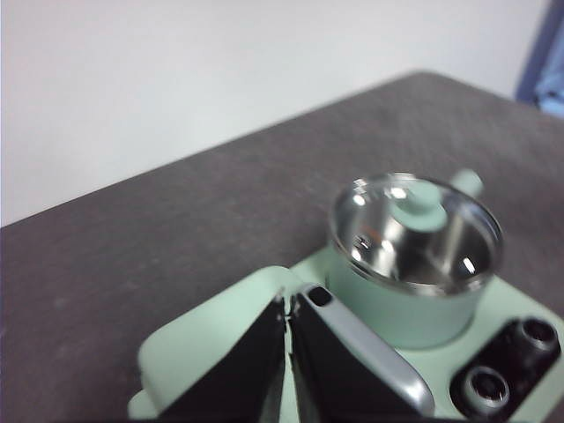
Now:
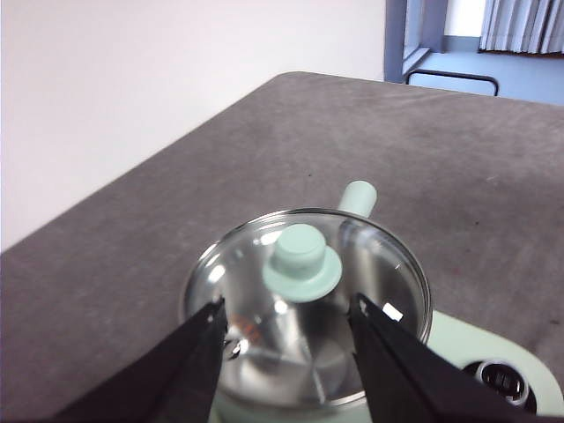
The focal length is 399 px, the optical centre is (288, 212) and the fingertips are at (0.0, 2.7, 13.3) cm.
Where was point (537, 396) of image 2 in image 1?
[562, 351]
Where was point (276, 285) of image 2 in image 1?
[399, 216]
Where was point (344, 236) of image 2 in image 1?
[449, 205]
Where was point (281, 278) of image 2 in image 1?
[403, 212]
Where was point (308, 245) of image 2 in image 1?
[429, 196]
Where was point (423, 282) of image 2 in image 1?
[502, 246]
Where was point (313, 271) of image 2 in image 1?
[427, 213]
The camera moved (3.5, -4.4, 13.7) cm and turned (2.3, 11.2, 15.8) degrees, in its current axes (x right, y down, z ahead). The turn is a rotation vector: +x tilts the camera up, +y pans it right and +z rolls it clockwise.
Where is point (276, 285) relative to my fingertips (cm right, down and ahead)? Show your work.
Match in image 1: (399, 216)
Lens distortion: small
With the camera's turn undone = (399, 216) rotated by (-2.3, -11.2, -15.8) degrees = (318, 213)
Parallax in y = 213 - 285 = -72 px
Pixels from centre = 213 - 212 = 1 px
Depth = (focal length · move down - pixels from centre · move ahead) / parallax = (399 · (-4.4) - 1 · 13.7) / (-72) = (-1755.6 - 13.7) / (-72) = -1769.3 / (-72) = 24.6 cm
Right of the camera = (x - centre x) · depth / focal length = (276 - 288) · 24.6 / 399 = -0.7 cm
Down from the camera = (y - centre y) · depth / focal length = (285 - 212) · 24.6 / 399 = 4.5 cm
Offset = (right, down, depth) - fingertips = (-0.7, 4.5, 24.6) - (0.0, 2.7, 13.3) = (-0.7, 1.8, 11.3) cm
Would the fingertips close on that exact spot? no
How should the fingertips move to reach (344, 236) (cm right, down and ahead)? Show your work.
Match in image 1: (449, 205)
Lens distortion: small
With the camera's turn undone = (449, 205) rotated by (-2.3, -11.2, -15.8) degrees = (359, 190)
Parallax in y = 190 - 236 = -46 px
Pixels from centre = 190 - 212 = -22 px
Depth = (focal length · move down - pixels from centre · move ahead) / parallax = (399 · (-4.4) - (-22) · 13.7) / (-46) = (-1755.6 - (-301.4)) / (-46) = -1454.2 / (-46) = 31.6 cm
Right of the camera = (x - centre x) · depth / focal length = (344 - 288) · 31.6 / 399 = 4.4 cm
Down from the camera = (y - centre y) · depth / focal length = (236 - 212) · 31.6 / 399 = 1.9 cm
Offset = (right, down, depth) - fingertips = (4.4, 1.9, 31.6) - (0.0, 2.7, 13.3) = (4.4, -0.8, 18.3) cm
Would the fingertips close on that exact spot? no
